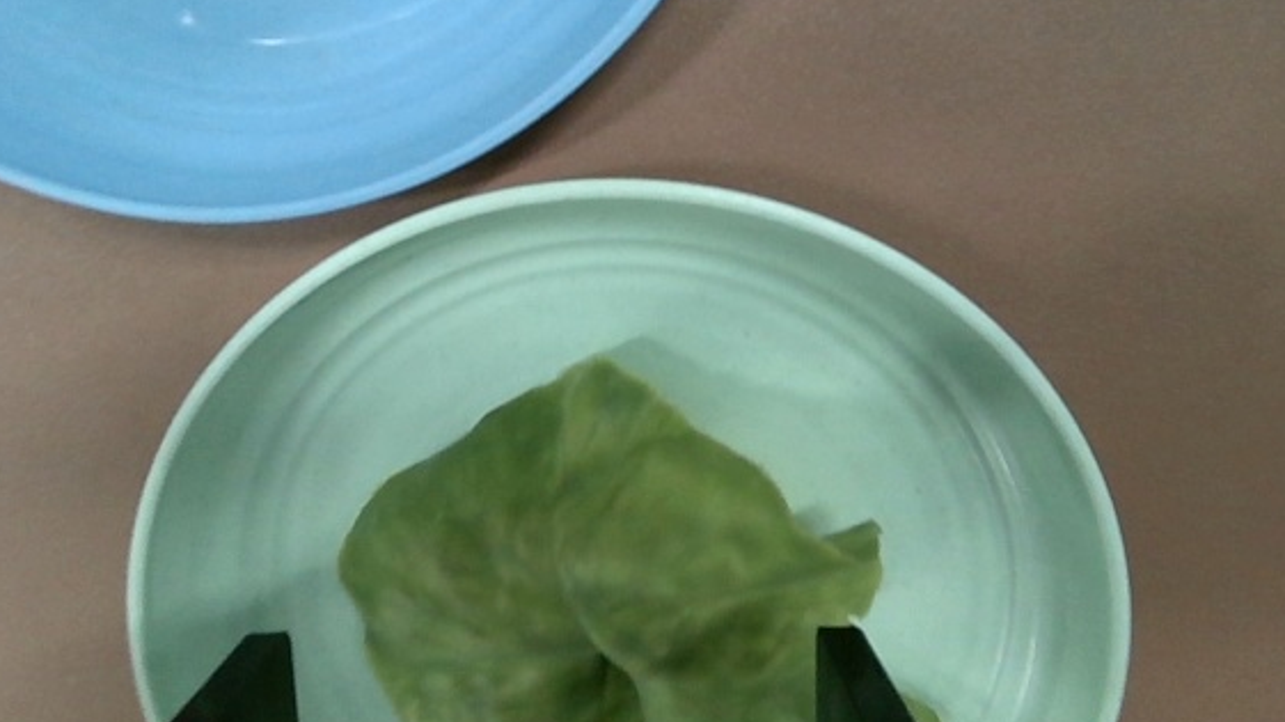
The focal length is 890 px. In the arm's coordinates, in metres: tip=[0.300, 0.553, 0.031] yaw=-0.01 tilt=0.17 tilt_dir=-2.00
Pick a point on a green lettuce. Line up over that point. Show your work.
Green lettuce: at (582, 587)
Where the gripper would land: (561, 628)
Offset right in the image ≈ 0.005 m
Offset up in the image ≈ 0.012 m
Image right, in the arm's axes = (cos(yaw), sin(yaw)) = (cos(-0.01), sin(-0.01)) = (1.000, -0.010)
Image up, in the arm's axes = (-sin(yaw), cos(yaw)) = (0.010, 1.000)
Move = offset right × image right + offset up × image up = 0.005 × (1.000, -0.010) + 0.012 × (0.010, 1.000) = (0.005, 0.012) m
Goal = tip + move = (0.300, 0.553) + (0.005, 0.012) = (0.305, 0.565) m
Length of the move = √(0.005² + 0.012²) = 0.013 m
Lined up before the move (within 0.02 m)? 0.013 < 0.02, so yes
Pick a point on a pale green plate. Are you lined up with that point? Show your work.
Pale green plate: at (807, 347)
Where the gripper would land: (561, 628)
Offset right in the image ≈ 0.046 m
Offset up in the image ≈ 0.050 m
Image right, in the arm's axes = (cos(yaw), sin(yaw)) = (cos(-0.01), sin(-0.01)) = (1.000, -0.010)
Image up, in the arm's axes = (-sin(yaw), cos(yaw)) = (0.010, 1.000)
Move = offset right × image right + offset up × image up = 0.046 × (1.000, -0.010) + 0.050 × (0.010, 1.000) = (0.046, 0.050) m
Goal = tip + move = (0.300, 0.553) + (0.046, 0.050) = (0.346, 0.603) m
Length of the move = √(0.046² + 0.050²) = 0.068 m
Lined up (within 0.02 m)? 0.068 ≥ 0.02, so no
